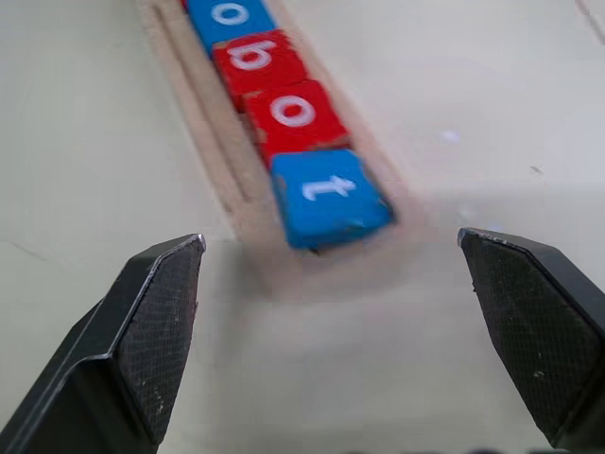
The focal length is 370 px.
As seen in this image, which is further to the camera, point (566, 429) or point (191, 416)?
point (191, 416)

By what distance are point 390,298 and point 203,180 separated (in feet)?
0.24

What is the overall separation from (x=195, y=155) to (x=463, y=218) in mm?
96

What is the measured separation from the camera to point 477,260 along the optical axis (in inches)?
3.70

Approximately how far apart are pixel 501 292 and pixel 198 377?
3.13 inches

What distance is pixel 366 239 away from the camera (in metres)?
0.12

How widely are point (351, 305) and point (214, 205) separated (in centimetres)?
5.5

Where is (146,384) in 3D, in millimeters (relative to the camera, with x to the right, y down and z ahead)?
(-27, 28, 65)

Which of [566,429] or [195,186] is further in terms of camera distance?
[195,186]

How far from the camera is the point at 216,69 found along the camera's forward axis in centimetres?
14.6

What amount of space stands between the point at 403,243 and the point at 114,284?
8.6cm

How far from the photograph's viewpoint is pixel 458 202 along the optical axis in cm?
12.9

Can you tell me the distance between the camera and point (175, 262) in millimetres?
81

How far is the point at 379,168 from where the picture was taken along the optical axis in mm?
135

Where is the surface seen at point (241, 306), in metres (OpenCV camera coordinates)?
(-0.017, 0.024, 0.110)

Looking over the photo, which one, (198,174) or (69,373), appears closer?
(69,373)

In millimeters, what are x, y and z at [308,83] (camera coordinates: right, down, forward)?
(4, -52, 136)

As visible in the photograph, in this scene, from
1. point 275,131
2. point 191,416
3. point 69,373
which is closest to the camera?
point 69,373

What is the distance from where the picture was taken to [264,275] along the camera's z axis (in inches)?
4.50

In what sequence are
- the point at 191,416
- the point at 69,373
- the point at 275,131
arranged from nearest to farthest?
the point at 69,373, the point at 191,416, the point at 275,131

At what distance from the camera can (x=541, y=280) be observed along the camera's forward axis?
0.07 metres

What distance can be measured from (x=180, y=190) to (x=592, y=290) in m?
0.11

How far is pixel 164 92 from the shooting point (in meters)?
0.14
